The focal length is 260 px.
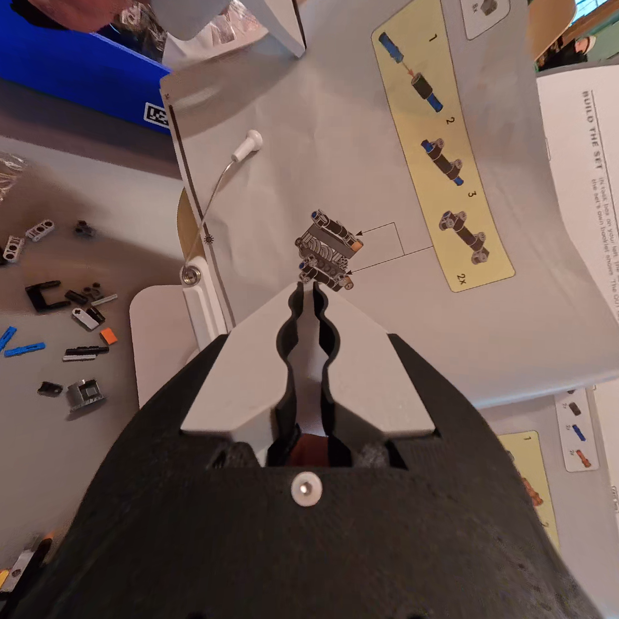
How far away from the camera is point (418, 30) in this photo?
132 millimetres

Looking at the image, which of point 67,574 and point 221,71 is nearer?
point 67,574

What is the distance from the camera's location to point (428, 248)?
0.443 feet

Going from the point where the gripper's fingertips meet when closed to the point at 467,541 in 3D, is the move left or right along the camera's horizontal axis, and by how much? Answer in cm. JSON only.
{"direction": "right", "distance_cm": 2.6}

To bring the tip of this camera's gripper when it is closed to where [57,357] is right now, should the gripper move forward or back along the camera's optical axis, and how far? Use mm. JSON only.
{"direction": "forward", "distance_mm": 88}

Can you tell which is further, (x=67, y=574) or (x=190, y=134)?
(x=190, y=134)

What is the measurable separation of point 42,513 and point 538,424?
0.38 meters

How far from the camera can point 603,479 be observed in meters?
0.14

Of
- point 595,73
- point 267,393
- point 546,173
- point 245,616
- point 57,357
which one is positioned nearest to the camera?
point 245,616

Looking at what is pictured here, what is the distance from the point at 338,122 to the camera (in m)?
0.15

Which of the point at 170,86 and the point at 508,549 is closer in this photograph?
the point at 508,549

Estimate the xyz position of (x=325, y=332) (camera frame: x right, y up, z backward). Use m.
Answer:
(0.007, -0.009, -0.104)

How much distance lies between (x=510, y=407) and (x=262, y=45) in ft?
0.83

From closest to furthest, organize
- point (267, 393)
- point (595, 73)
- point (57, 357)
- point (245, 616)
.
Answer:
point (245, 616), point (267, 393), point (595, 73), point (57, 357)

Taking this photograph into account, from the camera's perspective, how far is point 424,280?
0.443 ft

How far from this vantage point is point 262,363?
0.08 metres

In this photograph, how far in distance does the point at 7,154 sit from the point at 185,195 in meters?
0.22

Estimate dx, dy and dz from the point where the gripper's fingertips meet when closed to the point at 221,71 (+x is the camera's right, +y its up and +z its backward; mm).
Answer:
(-55, 132, -8)

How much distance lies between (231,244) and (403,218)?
9.8 centimetres

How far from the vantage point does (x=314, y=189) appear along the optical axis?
14.8 centimetres

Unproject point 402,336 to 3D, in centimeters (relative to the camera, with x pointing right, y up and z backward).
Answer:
(4.8, -1.4, -13.4)

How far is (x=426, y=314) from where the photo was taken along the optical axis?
0.13 metres

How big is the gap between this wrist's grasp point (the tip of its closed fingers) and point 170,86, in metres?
0.16

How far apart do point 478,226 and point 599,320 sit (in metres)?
0.07

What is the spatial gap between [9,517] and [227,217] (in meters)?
0.30

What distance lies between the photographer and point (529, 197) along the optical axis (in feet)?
0.42

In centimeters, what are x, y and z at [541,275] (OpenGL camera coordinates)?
(11.2, 1.7, -12.5)
